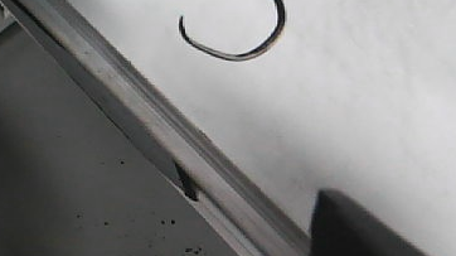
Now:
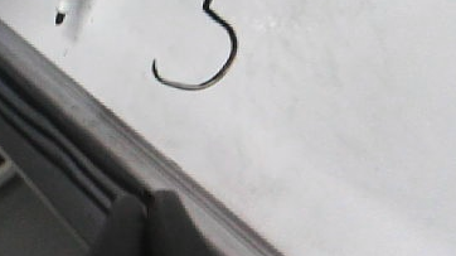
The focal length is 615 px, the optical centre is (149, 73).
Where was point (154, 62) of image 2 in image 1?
[181, 19]
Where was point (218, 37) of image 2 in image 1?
[262, 4]
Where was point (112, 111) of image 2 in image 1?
[133, 64]
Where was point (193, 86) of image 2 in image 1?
[228, 55]
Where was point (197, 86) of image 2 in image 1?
[233, 56]
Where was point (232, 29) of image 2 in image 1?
out of view
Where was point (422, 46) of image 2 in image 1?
out of view
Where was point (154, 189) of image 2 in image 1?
[182, 162]
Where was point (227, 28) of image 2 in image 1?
out of view
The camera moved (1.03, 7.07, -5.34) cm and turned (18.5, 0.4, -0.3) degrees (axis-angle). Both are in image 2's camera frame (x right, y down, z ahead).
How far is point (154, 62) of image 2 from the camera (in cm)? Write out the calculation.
In image 1: (181, 19)
Lens distortion: small
With the camera's turn undone = (181, 19) rotated by (-18.5, -0.4, 0.3) degrees = (177, 221)
Disparity in y = 221 - 62 = 159 px
Pixels from centre = 221 - 73 = 148 px
Depth = (focal length · move down - pixels from centre · move ahead) / disparity = (615 · 7.07 - 148 · (-5.34)) / 159 = (4348.05 - (-790.32)) / 159 = 5138.37 / 159 = 32.3 cm
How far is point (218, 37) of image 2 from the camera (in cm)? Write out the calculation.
In image 1: (262, 4)
Lens distortion: small
With the camera's turn undone = (262, 4) rotated by (-18.5, -0.4, 0.3) degrees = (259, 205)
Disparity in y = 205 - 37 = 168 px
Pixels from centre = 205 - 73 = 132 px
Depth = (focal length · move down - pixels from centre · move ahead) / disparity = (615 · 7.07 - 132 · (-5.34)) / 168 = (4348.05 - (-704.88)) / 168 = 5052.93 / 168 = 30.1 cm
